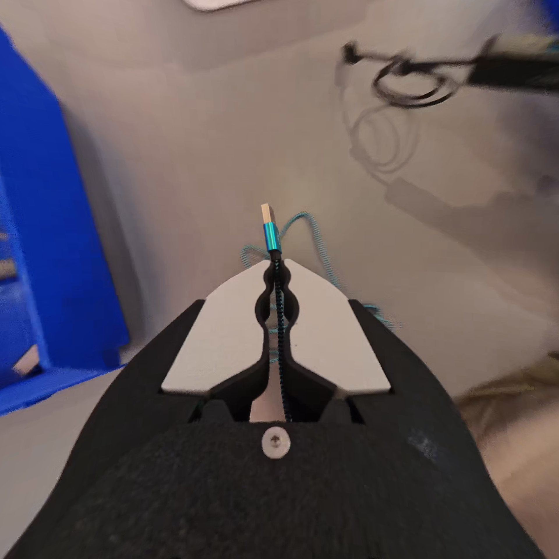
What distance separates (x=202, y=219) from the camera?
240mm

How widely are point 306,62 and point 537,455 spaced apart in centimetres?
48.6

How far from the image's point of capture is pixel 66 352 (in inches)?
5.39

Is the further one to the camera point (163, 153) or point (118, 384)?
point (163, 153)

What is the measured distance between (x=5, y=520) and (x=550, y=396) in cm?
54.8

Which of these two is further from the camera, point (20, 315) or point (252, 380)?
point (20, 315)

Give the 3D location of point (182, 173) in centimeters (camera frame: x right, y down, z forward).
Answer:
(-10.0, -11.0, 24.4)

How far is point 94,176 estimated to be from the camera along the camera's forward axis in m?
0.238

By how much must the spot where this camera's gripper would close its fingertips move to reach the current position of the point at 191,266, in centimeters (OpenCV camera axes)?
(-8.6, -0.4, 9.1)

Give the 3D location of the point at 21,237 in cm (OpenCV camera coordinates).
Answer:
(-14.4, -2.3, 13.1)

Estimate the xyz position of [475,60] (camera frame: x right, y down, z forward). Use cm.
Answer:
(13.2, -14.8, 15.8)

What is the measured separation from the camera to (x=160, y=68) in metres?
0.255

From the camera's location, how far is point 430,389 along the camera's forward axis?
63 mm

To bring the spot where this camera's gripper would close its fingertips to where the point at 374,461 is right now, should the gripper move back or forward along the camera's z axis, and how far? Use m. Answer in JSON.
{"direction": "back", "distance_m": 0.097}

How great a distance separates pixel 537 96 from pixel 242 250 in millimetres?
391

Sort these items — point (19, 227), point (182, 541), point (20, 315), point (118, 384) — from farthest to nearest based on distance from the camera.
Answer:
point (20, 315)
point (19, 227)
point (118, 384)
point (182, 541)

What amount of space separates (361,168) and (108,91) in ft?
0.924

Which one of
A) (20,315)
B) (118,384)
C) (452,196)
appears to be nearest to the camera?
(118,384)

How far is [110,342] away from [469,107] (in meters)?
0.440

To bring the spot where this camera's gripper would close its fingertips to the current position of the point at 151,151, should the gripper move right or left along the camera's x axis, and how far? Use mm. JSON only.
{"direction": "left", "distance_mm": 132}

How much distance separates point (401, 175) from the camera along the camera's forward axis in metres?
0.257

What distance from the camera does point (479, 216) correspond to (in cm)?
25.7

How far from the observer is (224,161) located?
0.813ft

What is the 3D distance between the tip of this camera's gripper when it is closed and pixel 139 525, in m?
0.118

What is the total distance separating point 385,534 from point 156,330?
0.757 ft

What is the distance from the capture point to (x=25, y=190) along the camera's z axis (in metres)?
0.147
